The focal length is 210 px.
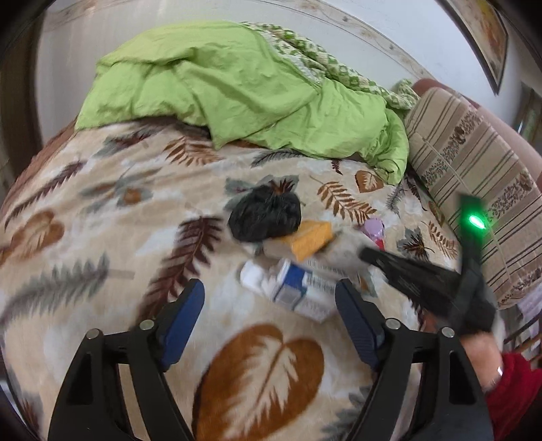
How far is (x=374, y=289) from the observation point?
0.283 metres

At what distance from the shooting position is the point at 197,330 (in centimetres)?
18.2

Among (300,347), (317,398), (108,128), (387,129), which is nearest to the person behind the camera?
(317,398)

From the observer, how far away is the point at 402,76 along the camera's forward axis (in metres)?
0.731

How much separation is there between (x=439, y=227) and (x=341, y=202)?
0.400 m

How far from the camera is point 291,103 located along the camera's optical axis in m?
0.464

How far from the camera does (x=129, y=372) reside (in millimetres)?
123

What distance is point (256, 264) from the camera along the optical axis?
0.263 m

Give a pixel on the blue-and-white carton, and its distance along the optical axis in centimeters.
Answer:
(298,288), 21.8 centimeters

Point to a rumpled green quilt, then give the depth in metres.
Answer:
(244, 84), 0.390 metres

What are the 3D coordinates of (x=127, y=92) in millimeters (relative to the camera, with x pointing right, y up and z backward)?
(-345, 322, -337)

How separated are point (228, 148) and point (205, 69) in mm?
201

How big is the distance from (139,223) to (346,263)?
0.279 meters

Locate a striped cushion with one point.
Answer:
(474,176)

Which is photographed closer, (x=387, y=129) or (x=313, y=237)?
(x=313, y=237)

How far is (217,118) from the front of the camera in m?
0.399

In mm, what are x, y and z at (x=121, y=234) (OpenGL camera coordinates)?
(-197, -12, -225)

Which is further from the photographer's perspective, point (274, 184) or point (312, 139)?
point (312, 139)

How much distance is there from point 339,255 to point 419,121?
68.1cm

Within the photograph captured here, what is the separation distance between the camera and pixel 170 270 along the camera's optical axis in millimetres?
220
